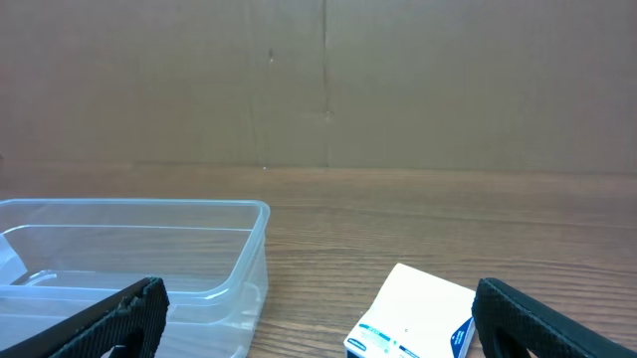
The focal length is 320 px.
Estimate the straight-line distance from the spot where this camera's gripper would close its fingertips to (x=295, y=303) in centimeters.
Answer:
26.2

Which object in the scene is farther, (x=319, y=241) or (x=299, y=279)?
(x=319, y=241)

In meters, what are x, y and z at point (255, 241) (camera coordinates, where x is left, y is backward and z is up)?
(0.051, -0.273, -0.054)

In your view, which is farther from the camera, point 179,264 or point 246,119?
point 246,119

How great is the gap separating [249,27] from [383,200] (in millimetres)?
388

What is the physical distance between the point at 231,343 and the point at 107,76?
2.096ft

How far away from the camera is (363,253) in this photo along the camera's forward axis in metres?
0.406

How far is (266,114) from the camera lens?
0.641 metres

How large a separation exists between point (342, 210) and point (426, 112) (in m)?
0.248

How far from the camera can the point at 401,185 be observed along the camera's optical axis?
1.874 ft

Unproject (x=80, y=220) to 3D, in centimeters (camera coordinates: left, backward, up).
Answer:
(27.1, -36.9, -4.9)

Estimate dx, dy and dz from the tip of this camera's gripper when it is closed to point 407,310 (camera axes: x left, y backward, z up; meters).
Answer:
(-0.079, -0.180, -0.079)

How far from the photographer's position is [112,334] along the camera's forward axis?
0.073 metres

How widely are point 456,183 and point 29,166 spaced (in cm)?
93.6

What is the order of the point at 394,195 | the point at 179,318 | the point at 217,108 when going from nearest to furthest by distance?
1. the point at 179,318
2. the point at 394,195
3. the point at 217,108

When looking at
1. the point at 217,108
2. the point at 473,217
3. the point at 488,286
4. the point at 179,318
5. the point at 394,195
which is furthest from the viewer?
the point at 217,108

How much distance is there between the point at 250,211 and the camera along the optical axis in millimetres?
332

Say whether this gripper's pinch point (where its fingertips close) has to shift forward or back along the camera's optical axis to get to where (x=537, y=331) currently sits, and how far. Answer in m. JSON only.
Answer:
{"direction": "back", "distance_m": 0.028}

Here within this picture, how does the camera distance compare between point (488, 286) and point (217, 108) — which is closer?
point (488, 286)

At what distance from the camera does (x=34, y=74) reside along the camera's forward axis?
0.687 m

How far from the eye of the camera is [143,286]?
3.39 inches

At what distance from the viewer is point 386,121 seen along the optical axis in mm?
608

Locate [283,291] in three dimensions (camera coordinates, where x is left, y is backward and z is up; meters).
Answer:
(0.035, -0.353, -0.125)

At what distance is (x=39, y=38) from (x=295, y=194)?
620 millimetres

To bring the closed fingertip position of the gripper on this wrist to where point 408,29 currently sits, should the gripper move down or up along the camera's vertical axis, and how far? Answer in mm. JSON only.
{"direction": "up", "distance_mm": 284}

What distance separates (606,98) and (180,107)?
773 mm

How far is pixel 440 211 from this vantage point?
1.593 ft
